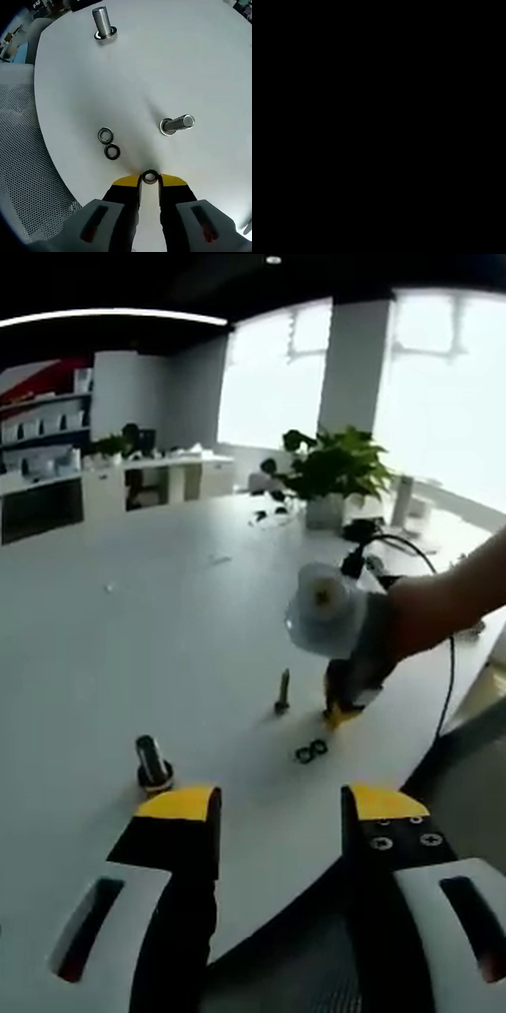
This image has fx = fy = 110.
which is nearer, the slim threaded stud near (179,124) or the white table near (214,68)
The slim threaded stud.
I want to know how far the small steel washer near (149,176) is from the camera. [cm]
11.7 cm.
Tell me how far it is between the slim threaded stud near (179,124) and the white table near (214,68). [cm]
14.4 cm.
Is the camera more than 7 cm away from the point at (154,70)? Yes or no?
Yes.
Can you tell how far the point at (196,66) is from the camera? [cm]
12.0 cm.
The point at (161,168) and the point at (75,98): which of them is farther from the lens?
The point at (75,98).
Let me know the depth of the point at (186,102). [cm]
11.9 cm.
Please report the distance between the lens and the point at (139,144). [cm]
12.3 cm.
